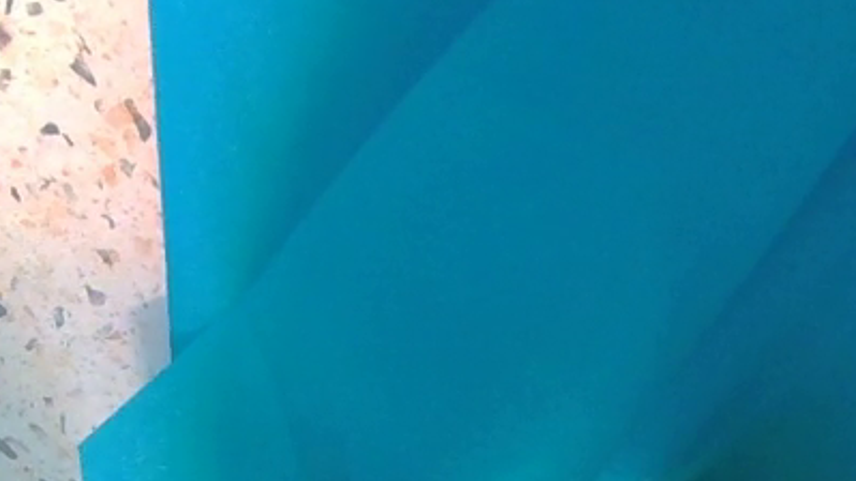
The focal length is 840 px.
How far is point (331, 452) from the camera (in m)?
0.088
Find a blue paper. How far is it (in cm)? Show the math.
Pixel: (445, 351)
Edges: (392, 110), (675, 368)
Size in the image = √((675 - 392)² + (368 - 110)²) = 383 px
Real size ≈ 3.3 cm
Depth = focal length · real size / size in the image = 840 · 3.3 / 383 = 7.2 cm
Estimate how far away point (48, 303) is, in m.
0.111
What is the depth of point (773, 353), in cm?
7.1
